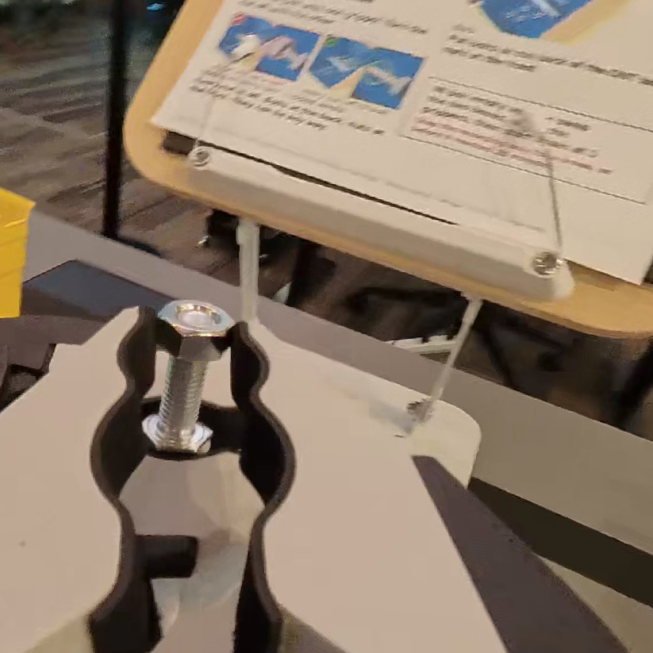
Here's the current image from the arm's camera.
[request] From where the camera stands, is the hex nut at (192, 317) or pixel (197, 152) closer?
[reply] hex nut at (192, 317)
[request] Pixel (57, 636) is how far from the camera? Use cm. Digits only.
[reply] 6.0
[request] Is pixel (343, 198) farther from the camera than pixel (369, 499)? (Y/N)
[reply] Y
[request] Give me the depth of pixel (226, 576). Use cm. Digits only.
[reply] 15.7
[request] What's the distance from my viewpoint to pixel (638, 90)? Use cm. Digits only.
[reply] 37.8
